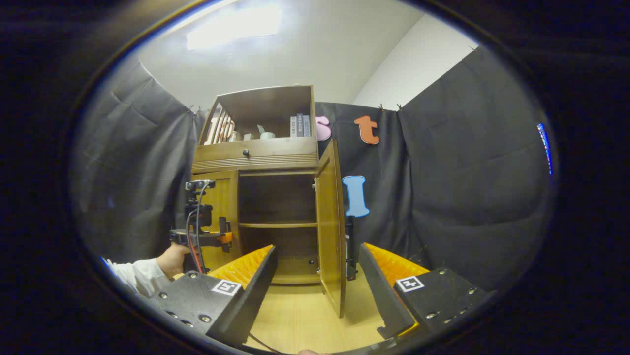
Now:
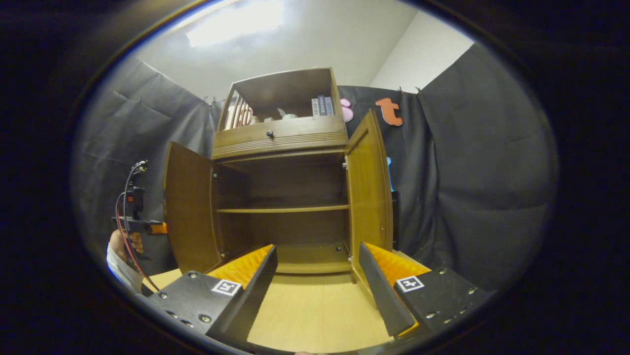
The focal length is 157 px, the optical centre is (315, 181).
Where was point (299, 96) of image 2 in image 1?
[279, 112]
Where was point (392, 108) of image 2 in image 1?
[370, 126]
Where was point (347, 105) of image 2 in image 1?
[326, 123]
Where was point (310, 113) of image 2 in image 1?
[287, 132]
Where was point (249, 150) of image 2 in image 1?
[226, 167]
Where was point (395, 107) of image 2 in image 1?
[374, 125]
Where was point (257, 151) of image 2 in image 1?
[233, 169]
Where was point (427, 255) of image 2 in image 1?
hidden
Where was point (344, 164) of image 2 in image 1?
[313, 186]
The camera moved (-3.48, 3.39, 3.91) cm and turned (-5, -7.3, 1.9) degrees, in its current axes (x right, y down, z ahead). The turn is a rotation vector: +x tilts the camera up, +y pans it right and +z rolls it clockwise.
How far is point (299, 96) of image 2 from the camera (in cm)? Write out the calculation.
In image 1: (279, 112)
Lens distortion: too large to triangulate
Depth ≈ 93.6 cm
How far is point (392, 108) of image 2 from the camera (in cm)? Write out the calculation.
In image 1: (370, 126)
Lens distortion: too large to triangulate
Depth ≈ 106.2 cm
